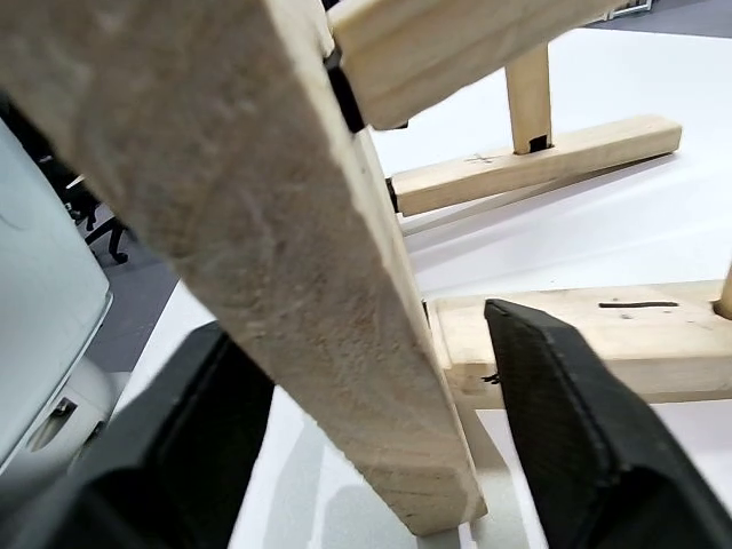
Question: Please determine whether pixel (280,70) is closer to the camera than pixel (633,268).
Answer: yes

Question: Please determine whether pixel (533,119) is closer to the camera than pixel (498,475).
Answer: no

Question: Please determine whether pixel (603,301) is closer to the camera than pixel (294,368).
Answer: no

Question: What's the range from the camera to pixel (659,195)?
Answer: Looks like 9 in.

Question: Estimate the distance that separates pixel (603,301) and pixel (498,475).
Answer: Looks like 3 in.

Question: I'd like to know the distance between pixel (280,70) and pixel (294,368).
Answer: About 2 in.

